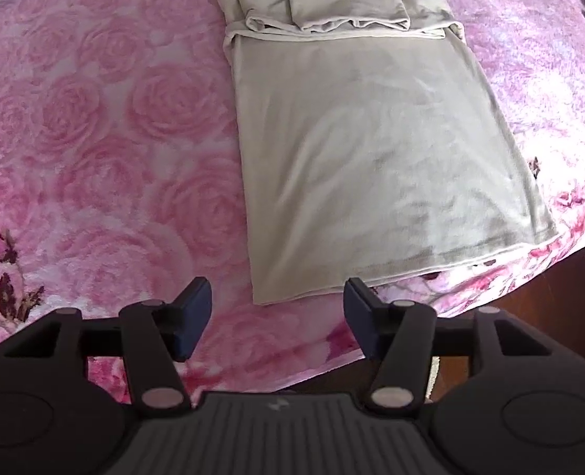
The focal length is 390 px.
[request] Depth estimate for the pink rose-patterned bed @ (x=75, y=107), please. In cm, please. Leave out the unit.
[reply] 42.3
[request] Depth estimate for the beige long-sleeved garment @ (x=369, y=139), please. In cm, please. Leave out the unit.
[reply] 43.2
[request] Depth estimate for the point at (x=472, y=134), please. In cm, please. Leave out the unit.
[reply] 45.1
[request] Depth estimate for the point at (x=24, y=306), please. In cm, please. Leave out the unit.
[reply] 33.3
